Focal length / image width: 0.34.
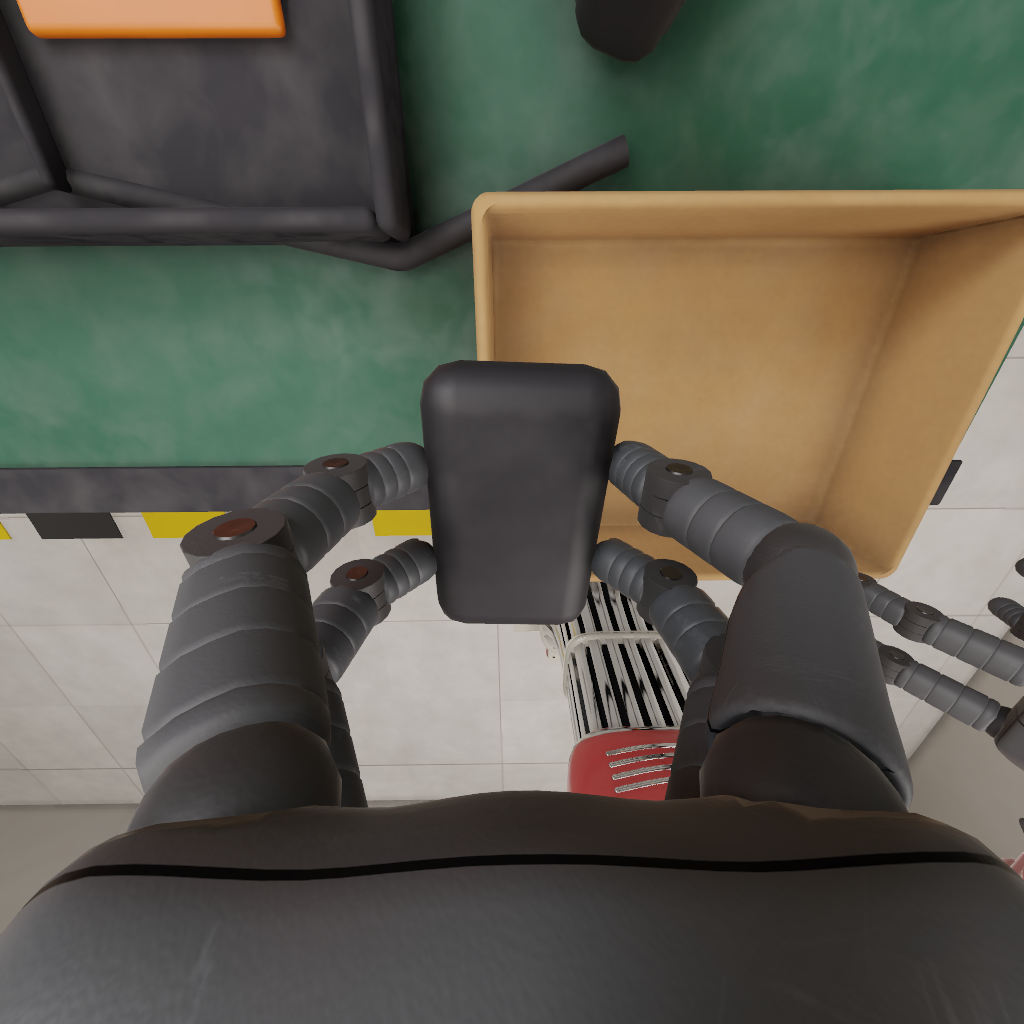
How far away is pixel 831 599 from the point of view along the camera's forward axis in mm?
58

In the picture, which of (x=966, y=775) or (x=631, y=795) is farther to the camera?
(x=966, y=775)

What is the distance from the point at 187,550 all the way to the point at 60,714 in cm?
261.4

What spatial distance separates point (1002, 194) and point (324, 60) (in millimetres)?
405

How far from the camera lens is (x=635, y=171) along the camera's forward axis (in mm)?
287

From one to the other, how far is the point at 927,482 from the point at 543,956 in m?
0.413

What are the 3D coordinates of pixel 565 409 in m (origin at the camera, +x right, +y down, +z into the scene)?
(0.014, -0.028, 0.106)

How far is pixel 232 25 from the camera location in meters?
0.236

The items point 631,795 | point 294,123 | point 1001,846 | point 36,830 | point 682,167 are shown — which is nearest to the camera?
point 294,123

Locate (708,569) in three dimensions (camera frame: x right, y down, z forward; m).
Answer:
(0.165, 0.048, 0.329)

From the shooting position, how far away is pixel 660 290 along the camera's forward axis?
12.30 inches

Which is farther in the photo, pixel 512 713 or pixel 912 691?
pixel 512 713

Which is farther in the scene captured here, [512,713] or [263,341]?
[512,713]

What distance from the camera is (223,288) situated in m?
0.319

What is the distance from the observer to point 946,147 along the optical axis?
282 mm

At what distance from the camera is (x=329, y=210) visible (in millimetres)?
246

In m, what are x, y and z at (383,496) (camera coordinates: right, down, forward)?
(-0.036, -0.004, 0.111)

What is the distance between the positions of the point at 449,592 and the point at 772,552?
10.1 centimetres

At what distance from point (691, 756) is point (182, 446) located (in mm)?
478

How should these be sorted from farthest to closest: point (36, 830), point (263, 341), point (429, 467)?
1. point (36, 830)
2. point (263, 341)
3. point (429, 467)

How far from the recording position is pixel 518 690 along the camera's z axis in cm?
163.4

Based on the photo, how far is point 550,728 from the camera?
1.751m

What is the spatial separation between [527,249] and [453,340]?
0.090 m
